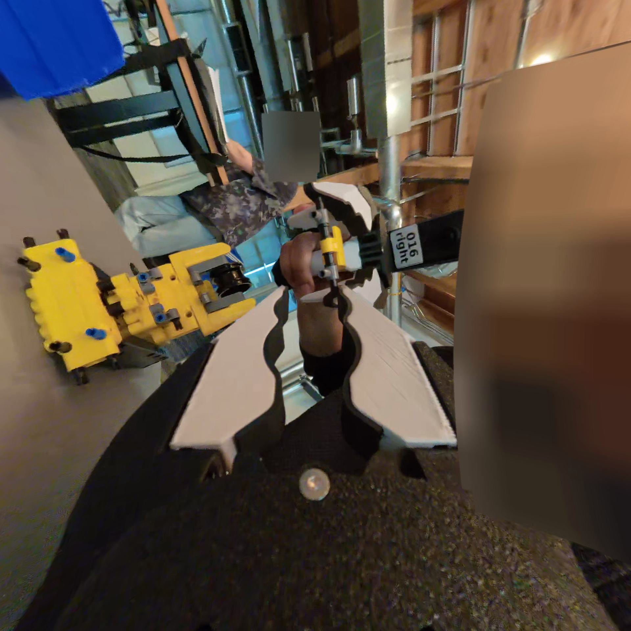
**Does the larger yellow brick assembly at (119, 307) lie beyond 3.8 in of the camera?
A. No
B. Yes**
B.

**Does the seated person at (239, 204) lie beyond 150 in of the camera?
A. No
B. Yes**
A.

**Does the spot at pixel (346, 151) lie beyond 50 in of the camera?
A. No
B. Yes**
B.

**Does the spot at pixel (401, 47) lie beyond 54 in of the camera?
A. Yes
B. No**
A.

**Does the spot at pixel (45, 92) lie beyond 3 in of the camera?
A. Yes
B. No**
A.

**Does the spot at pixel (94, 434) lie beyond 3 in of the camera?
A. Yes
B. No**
A.

